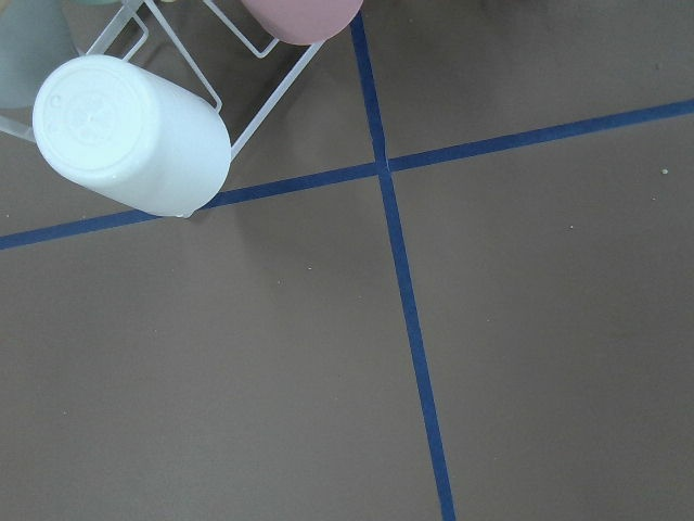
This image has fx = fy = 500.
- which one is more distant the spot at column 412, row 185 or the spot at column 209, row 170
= spot at column 412, row 185
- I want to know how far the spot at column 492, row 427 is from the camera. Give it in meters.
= 0.372
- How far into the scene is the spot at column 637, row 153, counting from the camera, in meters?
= 0.361
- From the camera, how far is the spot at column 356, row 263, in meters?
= 0.374
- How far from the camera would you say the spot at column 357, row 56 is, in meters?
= 0.371
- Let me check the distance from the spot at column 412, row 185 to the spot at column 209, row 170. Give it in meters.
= 0.156
